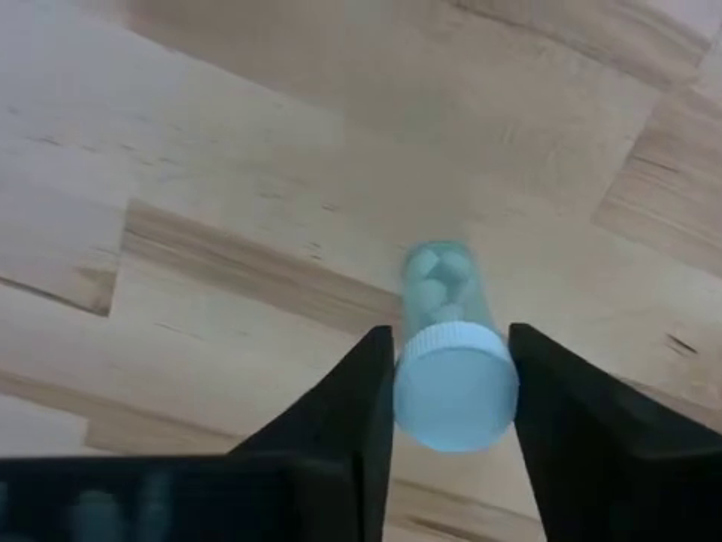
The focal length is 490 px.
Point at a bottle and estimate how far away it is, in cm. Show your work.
Position in the image: (455, 383)
Opposite edges: (403, 346), (506, 346)
Apparent size = 506 - 403 = 103 px
Physical size ~ 2.0 cm
Distance from the camera = focal length * physical size / apparent size = 490 * 2.0 / 103 = 9.5 cm
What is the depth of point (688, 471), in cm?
5.1
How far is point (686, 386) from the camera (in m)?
0.165
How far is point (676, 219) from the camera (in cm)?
14.3
